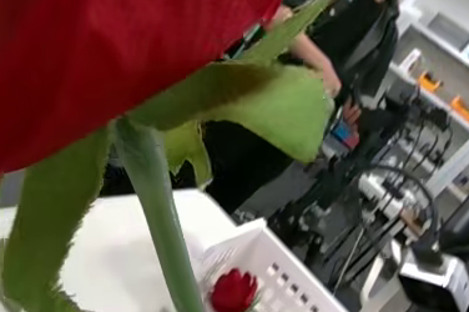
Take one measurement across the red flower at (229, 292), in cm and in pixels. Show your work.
True span ≈ 6.5 cm
Edges: (215, 285), (251, 303)
Span in pixels = √((251 − 215)² + (303 − 285)²) = 40 px
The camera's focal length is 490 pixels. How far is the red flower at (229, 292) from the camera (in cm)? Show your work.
Depth = focal length × true span ÷ span in pixels = 490 × 6.5 ÷ 40 = 79.6 cm
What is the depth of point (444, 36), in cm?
521.3
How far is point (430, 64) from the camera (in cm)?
517.8
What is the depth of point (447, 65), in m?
5.117
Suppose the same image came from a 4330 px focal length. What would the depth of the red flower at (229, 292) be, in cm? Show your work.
Depth = focal length × true span ÷ span in pixels = 4330 × 6.5 ÷ 40 = 703.6 cm
